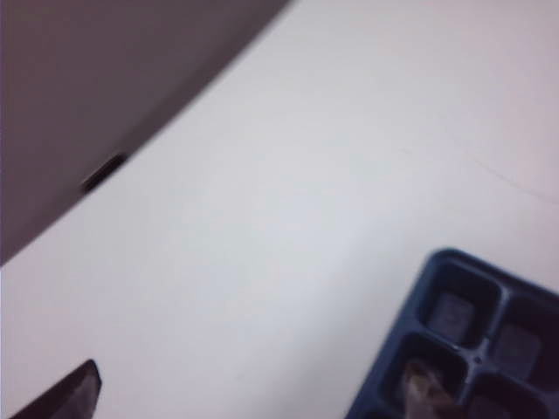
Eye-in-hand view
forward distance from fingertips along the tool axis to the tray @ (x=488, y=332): 5.6 cm.
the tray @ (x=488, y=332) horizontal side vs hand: Right.
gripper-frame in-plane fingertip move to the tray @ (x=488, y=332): Right by 9.2 cm and down by 4.5 cm.
